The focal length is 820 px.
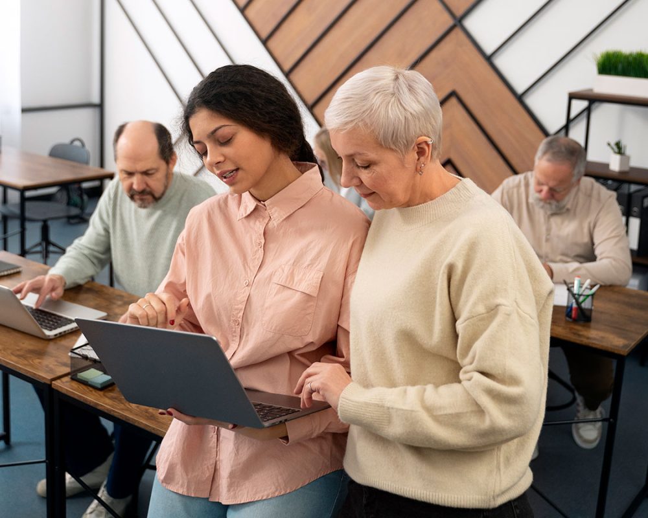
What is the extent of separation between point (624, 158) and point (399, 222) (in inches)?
133

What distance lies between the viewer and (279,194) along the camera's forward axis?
1.66 metres

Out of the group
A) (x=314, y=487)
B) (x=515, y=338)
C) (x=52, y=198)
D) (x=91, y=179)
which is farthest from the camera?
(x=52, y=198)

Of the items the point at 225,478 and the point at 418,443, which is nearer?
the point at 418,443

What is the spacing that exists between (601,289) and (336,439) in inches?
69.6

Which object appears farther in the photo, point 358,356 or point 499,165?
point 499,165

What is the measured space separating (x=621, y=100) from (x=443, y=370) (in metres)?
3.48

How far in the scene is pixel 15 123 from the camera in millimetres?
6715

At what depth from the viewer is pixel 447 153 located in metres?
5.62

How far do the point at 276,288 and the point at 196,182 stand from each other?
4.76 feet

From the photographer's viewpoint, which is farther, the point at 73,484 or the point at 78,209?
the point at 78,209

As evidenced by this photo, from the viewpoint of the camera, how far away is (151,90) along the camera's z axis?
6949mm

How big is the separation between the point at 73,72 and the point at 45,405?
219 inches

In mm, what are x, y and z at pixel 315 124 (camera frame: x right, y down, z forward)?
(-60, -991, 6055)

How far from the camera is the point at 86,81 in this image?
23.9ft

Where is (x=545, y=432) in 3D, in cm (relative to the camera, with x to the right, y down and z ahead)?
(96, 75, 355)

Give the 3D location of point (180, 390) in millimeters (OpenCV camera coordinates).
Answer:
(-258, 237, 1479)

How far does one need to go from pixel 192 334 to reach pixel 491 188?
4394mm

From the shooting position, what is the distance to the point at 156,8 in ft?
22.0

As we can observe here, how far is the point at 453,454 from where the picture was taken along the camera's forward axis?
134 cm

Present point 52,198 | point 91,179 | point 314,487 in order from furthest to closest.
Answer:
point 52,198 > point 91,179 > point 314,487

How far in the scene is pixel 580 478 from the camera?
3174mm

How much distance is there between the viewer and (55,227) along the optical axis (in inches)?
253
